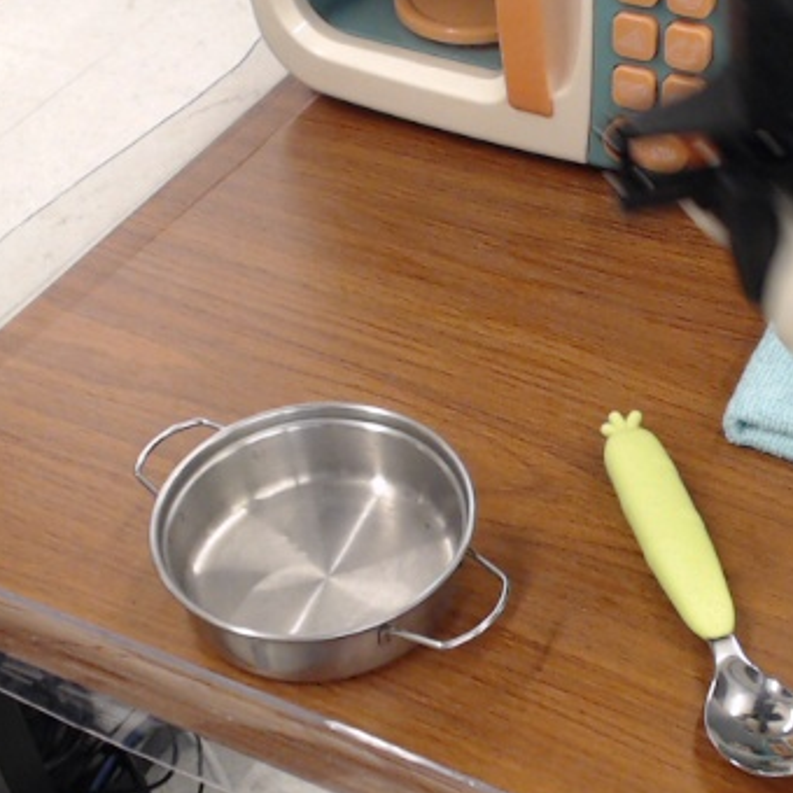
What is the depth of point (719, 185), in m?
0.40
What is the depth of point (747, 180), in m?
0.39
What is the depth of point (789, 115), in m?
0.38
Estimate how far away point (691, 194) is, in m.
0.41
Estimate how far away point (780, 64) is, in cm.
37.1
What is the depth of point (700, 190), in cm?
40.5
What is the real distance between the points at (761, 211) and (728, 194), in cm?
1.2
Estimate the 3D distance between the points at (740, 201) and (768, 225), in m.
0.01
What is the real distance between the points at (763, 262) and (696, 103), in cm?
5.1
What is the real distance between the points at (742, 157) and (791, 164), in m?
0.01
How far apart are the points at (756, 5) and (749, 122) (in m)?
0.04
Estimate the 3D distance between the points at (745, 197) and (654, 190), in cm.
2.6
